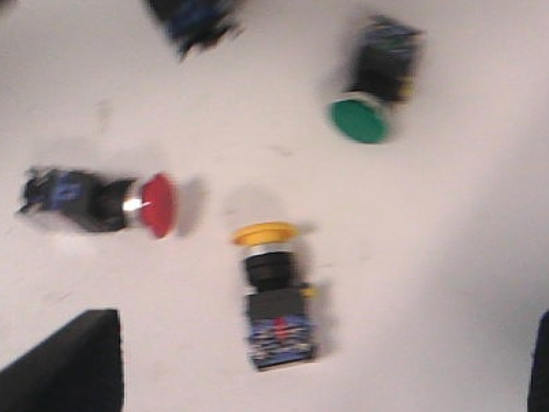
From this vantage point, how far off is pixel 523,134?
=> 43.0 cm.
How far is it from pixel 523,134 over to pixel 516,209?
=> 5.3 cm.
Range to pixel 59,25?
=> 45.6 cm.
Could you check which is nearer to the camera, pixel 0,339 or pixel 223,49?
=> Pixel 0,339.
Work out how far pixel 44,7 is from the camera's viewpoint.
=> 46.0 cm.
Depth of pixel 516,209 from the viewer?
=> 41.3 cm.
